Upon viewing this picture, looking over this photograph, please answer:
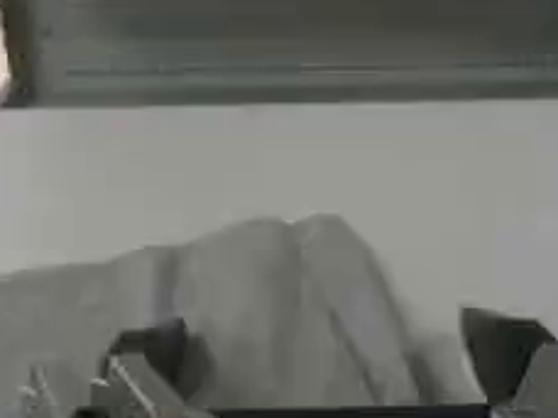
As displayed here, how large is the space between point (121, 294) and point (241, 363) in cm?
4.7

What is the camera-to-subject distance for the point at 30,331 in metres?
0.24

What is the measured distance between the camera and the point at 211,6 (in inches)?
48.55

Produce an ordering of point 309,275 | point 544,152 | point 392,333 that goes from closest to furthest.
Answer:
point 392,333 < point 309,275 < point 544,152

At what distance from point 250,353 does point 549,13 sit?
3.707 ft

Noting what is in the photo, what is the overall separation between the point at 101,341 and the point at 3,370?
0.088 feet

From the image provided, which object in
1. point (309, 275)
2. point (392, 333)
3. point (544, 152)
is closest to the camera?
point (392, 333)

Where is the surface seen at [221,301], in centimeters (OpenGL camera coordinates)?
(-1.7, -2.7, -24.4)

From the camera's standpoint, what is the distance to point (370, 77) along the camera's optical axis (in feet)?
4.20

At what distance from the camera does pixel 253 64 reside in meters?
1.29

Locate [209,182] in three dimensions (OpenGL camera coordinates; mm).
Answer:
(-25, 10, -297)

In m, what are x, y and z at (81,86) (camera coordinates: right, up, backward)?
(-0.314, 0.196, -1.301)

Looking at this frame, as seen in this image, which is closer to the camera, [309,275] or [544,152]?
[309,275]

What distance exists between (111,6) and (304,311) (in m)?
1.09

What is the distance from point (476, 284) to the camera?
247 mm

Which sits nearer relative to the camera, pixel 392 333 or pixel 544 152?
pixel 392 333

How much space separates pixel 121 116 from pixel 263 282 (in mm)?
126

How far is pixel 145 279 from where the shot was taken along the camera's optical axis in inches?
9.92

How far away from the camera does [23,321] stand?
240mm

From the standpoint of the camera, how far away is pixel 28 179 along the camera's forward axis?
0.989 ft

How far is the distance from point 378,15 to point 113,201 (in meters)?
1.01

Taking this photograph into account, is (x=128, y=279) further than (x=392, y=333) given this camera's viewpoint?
Yes

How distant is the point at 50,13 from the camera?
124.7 centimetres
